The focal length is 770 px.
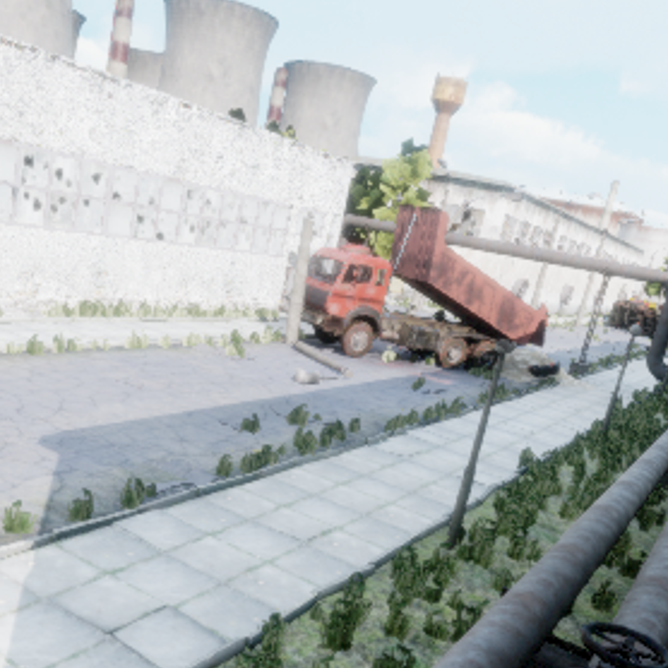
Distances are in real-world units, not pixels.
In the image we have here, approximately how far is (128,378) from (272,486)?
691 cm

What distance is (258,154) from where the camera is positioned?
113 feet

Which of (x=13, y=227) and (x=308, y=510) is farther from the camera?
(x=13, y=227)

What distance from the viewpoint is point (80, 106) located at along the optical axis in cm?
2544

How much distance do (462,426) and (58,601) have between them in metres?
14.8

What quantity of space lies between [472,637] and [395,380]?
1960cm

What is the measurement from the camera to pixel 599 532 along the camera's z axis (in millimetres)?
10395

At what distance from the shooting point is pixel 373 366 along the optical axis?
28.3m

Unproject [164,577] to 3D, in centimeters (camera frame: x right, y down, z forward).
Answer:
(-209, 301, 900)

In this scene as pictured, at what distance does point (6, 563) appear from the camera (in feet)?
27.8

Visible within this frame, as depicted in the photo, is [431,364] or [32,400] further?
[431,364]

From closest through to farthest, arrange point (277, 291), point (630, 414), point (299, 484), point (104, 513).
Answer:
point (104, 513)
point (299, 484)
point (630, 414)
point (277, 291)

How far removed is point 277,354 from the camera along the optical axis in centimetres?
2661

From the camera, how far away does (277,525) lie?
1142 cm

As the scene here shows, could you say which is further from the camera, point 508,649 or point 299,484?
point 299,484

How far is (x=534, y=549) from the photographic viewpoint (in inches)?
482

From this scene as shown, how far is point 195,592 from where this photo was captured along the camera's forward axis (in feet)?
28.9

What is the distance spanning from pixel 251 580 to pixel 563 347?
44.7m

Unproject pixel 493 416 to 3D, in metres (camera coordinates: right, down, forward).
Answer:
(4.71, 2.61, 23.50)

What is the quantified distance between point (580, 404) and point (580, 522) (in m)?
19.3

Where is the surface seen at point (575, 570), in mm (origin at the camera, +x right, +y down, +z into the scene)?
(2753, 2763, 8881)

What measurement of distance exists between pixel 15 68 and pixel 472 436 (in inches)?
667

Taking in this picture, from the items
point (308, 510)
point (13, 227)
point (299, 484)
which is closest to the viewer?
point (308, 510)
